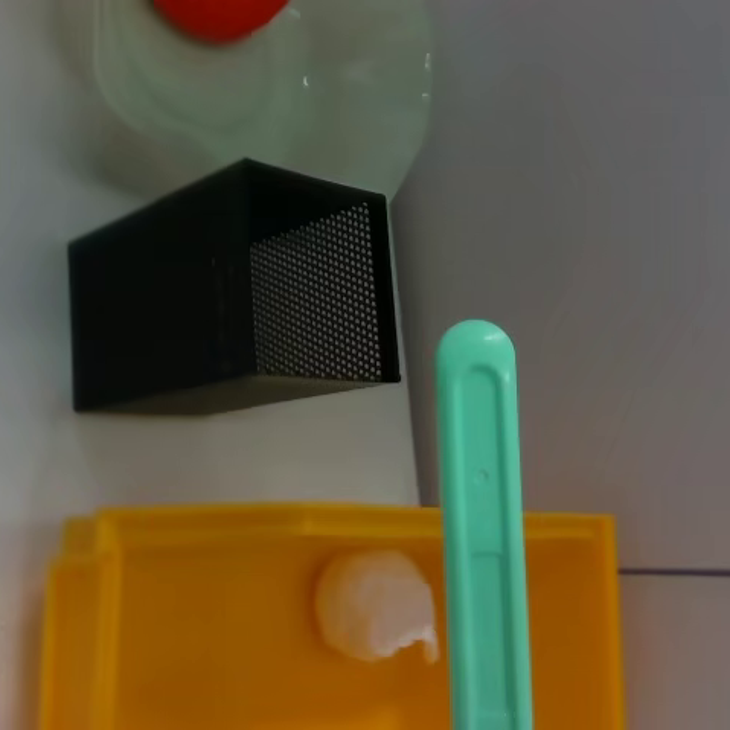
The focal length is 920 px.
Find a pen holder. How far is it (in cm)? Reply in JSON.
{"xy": [238, 290], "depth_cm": 29.2}
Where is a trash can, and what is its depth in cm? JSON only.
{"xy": [223, 610], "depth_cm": 40.2}
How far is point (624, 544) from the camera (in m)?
0.43
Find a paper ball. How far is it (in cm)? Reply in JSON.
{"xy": [377, 604], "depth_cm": 40.3}
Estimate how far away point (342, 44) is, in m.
0.48
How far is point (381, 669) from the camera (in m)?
0.45
